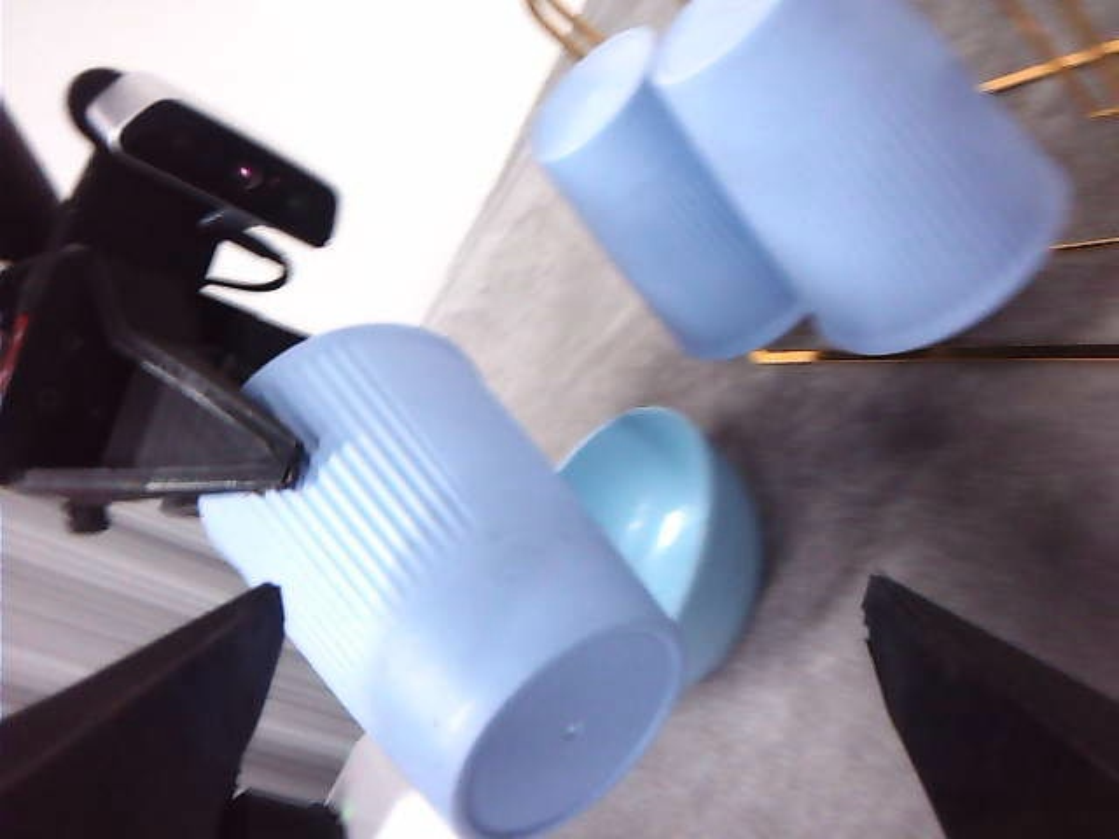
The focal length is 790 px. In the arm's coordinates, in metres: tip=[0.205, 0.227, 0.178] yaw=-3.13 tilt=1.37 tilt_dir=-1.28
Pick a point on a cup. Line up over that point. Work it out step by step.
Cup: pixel (437, 558)
Where the gripper would land: below the picture
Error right in the picture ≈ -0.043 m
Error up in the picture ≈ 0.034 m
Picture right, in the arm's axes = (cos(yaw), sin(yaw)) = (cos(-3.13), sin(-3.13)) = (-1.000, -0.012)
Picture up, in the arm's axes = (-sin(yaw), cos(yaw)) = (0.012, -1.000)
Move = error right × picture right + error up × picture up = -0.043 × (-1.000, -0.012) + 0.034 × (0.012, -1.000) = (0.043, -0.033) m
Goal = tip + move = (0.205, 0.227) + (0.043, -0.033) = (0.248, 0.194) m
Length of the move = √(0.043² + (-0.033)²) = 0.054 m
Already lined up (within 0.02 m)? 0.054 ≥ 0.02, so no
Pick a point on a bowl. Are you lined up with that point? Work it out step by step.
Bowl: pixel (674, 525)
Where the gripper would land: below the picture
Error right in the picture ≈ -0.097 m
Error up in the picture ≈ 0.155 m
Picture right, in the arm's axes = (cos(yaw), sin(yaw)) = (cos(-3.13), sin(-3.13)) = (-1.000, -0.012)
Picture up, in the arm's axes = (-sin(yaw), cos(yaw)) = (0.012, -1.000)
Move = error right × picture right + error up × picture up = -0.097 × (-1.000, -0.012) + 0.155 × (0.012, -1.000) = (0.099, -0.154) m
Goal = tip + move = (0.205, 0.227) + (0.099, -0.154) = (0.304, 0.073) m
Length of the move = √(0.099² + (-0.154)²) = 0.183 m
Lined up (within 0.02 m)? 0.183 ≥ 0.02, so no
